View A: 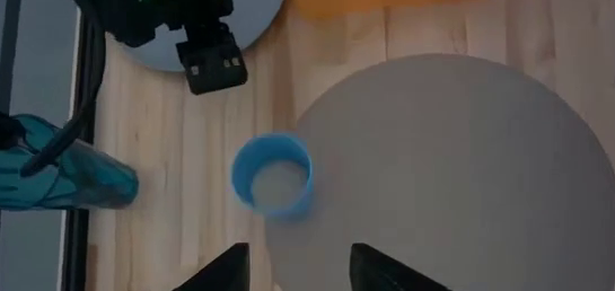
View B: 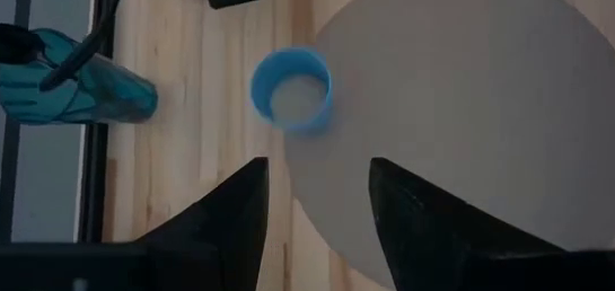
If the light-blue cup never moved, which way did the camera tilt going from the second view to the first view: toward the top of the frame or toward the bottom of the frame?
toward the top of the frame
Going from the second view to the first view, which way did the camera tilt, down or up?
up
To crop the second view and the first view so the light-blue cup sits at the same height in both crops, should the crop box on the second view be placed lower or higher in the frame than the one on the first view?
higher
